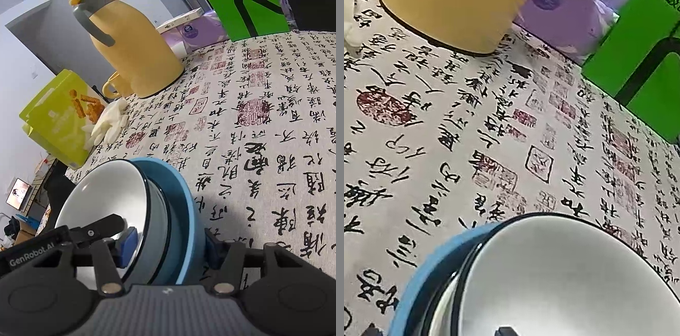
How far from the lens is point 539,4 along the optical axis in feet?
2.076

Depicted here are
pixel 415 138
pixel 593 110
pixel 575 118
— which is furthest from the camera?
pixel 593 110

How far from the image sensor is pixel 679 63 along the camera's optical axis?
0.616 meters

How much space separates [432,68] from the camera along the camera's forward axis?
403 mm

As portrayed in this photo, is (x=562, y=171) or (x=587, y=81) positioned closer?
(x=562, y=171)

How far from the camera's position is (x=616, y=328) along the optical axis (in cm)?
17.8

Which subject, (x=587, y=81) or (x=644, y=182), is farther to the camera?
(x=587, y=81)

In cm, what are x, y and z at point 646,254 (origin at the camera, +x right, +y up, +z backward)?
(12.2, -7.3, -38.0)

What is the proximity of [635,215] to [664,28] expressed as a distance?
321 mm

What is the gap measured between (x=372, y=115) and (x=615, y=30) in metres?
0.434

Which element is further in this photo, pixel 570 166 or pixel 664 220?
pixel 664 220

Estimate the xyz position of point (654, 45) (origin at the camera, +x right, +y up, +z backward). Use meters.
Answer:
(0.210, 0.182, -0.614)

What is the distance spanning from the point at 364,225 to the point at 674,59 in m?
0.541

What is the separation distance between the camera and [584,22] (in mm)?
640

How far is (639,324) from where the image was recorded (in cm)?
17.5

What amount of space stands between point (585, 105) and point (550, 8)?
0.583ft

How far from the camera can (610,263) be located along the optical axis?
0.581 feet

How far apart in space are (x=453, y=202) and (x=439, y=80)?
15.3 cm

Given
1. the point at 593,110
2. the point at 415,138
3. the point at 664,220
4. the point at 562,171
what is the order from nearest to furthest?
1. the point at 415,138
2. the point at 562,171
3. the point at 664,220
4. the point at 593,110

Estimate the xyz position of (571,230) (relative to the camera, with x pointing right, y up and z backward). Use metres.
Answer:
(0.023, -0.024, -0.171)

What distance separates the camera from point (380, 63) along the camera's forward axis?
359 mm

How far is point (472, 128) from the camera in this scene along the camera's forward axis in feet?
1.179

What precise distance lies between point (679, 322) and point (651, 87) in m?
0.528
